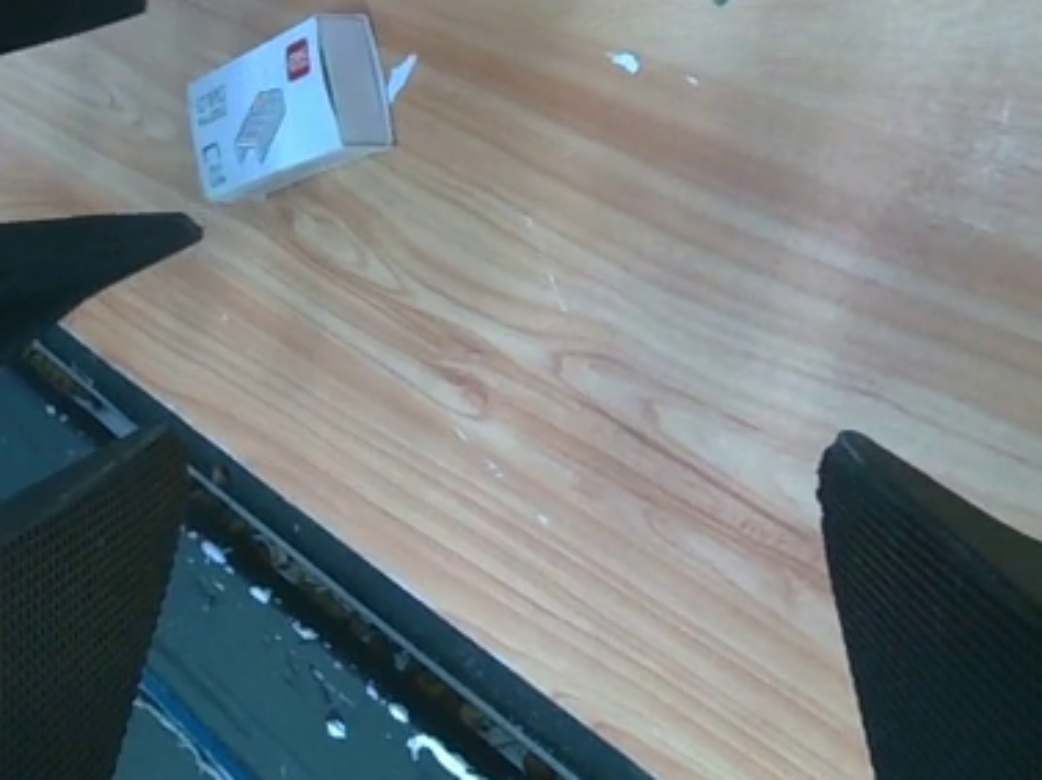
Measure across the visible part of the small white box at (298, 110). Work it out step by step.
Real size ~ 3.2 cm
Edges: (273, 41), (321, 170)
Apparent size = sqrt((321 - 273)**2 + (170 - 41)**2) = 138 px
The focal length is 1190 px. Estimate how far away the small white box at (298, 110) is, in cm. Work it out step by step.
Distance from the camera = focal length * real size / apparent size = 1190 * 3.2 / 138 = 27.6 cm
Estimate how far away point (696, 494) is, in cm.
22.7
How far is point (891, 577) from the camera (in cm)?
12.0
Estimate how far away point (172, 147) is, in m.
0.33
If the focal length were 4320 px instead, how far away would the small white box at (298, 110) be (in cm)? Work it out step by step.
Distance from the camera = focal length * real size / apparent size = 4320 * 3.2 / 138 = 100.2 cm
